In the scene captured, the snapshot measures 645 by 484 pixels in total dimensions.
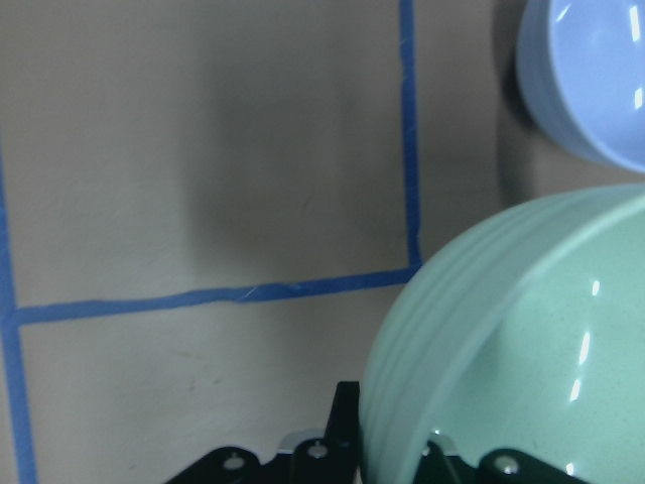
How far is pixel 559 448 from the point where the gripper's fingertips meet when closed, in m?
0.078

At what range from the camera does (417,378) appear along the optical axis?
11.0 centimetres

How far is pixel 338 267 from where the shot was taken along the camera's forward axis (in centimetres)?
29.5

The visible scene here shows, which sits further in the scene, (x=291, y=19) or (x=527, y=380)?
(x=291, y=19)

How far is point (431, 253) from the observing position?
30.8 cm

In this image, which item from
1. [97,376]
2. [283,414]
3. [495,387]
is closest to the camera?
[495,387]

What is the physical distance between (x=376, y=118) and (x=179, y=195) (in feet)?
0.420

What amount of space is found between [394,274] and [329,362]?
2.77 inches

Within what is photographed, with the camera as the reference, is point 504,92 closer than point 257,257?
No

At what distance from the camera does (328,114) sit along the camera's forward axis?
0.285 m

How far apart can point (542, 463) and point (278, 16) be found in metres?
0.260

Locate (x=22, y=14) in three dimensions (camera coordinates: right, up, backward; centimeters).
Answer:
(-16.1, 12.2, -24.7)

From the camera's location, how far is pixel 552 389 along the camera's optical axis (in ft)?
0.566

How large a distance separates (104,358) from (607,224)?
0.263m

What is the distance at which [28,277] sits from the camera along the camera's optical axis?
0.259 m

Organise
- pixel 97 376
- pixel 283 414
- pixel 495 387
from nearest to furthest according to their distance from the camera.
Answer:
pixel 495 387 < pixel 97 376 < pixel 283 414

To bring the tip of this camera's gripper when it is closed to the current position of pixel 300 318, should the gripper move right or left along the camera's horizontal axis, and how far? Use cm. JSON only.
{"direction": "left", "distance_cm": 2.8}

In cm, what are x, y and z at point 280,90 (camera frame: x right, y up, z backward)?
(-2.6, 9.1, -27.8)

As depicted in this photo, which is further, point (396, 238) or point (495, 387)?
point (396, 238)

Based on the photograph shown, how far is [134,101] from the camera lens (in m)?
0.262

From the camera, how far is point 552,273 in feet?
0.535

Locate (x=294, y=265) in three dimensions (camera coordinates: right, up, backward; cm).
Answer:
(-1.9, -1.3, -28.9)

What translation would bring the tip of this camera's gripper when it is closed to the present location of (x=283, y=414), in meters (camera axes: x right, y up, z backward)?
(-0.039, -0.051, -0.135)

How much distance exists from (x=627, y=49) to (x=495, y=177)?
12.2 cm

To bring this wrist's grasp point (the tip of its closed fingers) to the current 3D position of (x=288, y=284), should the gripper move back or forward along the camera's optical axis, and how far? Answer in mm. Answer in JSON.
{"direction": "forward", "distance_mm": 129}

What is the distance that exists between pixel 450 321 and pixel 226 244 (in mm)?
191

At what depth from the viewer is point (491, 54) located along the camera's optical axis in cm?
30.2
